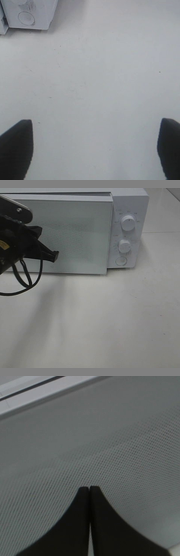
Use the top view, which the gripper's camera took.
From the camera, how far is the surface at 146,22?
(A) 22.8 inches (B) 37.1 inches

A

Can you tell if the surface at 124,6 is closer to the camera than the microwave at 29,3?
(A) No (B) Yes

A

I'd like the distance from the camera to the surface at 27,19.
(A) 12.6 inches (B) 19.4 inches (C) 5.4 inches (D) 8.2 inches

B

What's the camera depth reading for the surface at 64,90?
(A) 35.4 inches (B) 17.2 inches

B

What is the true 3D distance from the microwave at 29,3 to the surface at 78,82?
(A) 1.7 inches (B) 3.6 inches (C) 7.7 inches

C

